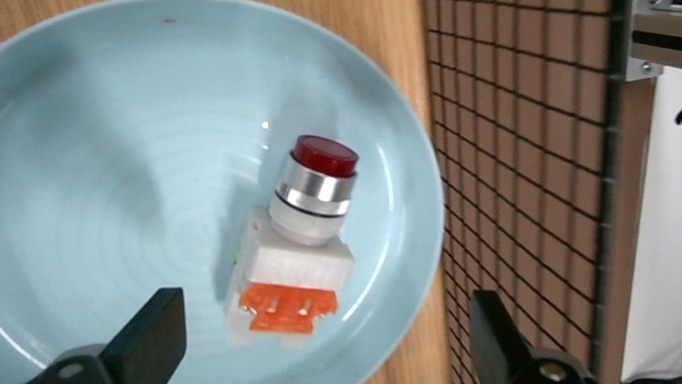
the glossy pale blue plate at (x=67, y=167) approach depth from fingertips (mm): 8
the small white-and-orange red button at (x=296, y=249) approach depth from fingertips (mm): 12
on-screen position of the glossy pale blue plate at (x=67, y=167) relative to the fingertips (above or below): above
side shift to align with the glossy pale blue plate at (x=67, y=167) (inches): left: 3.6
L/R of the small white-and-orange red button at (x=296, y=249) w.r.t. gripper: left
